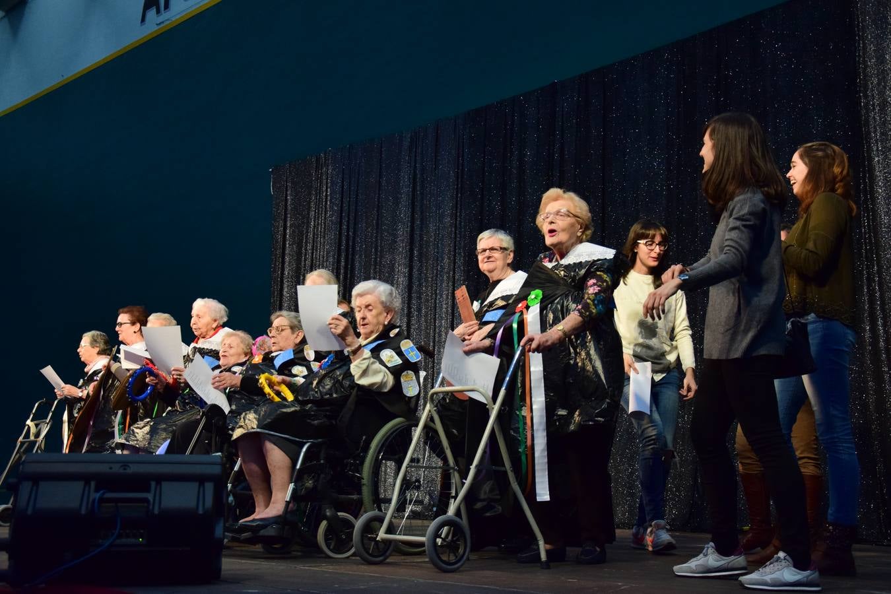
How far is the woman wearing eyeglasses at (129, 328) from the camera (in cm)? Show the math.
Endpoints: (131, 305), (131, 346)
Actual size ~ 23.6 cm
Size in the image = 346 - 305 = 41 px
Focal length ~ 930 px
Distance = focal length * actual size / size in the image = 930 * 23.6 / 41 = 535.3 cm
